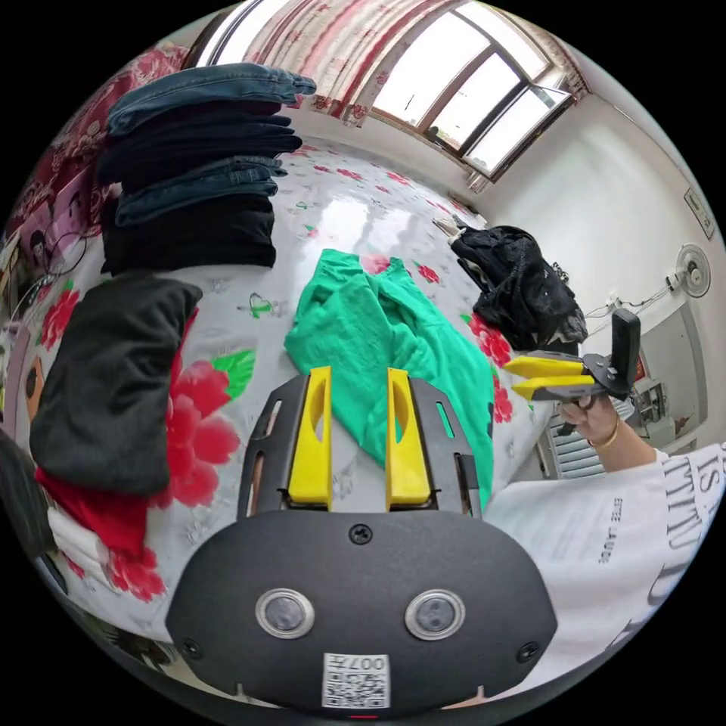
Relative to the camera, the spot at pixel <197, 419> sits at a depth of 19.5 cm.
From where the picture was taken, the spot at pixel <191, 407> is about 19.7 cm away.
The depth of the spot at pixel <329, 249> is 40.1 cm.
The distance from the camera to the spot at pixel <319, 286> is 33.4 cm.
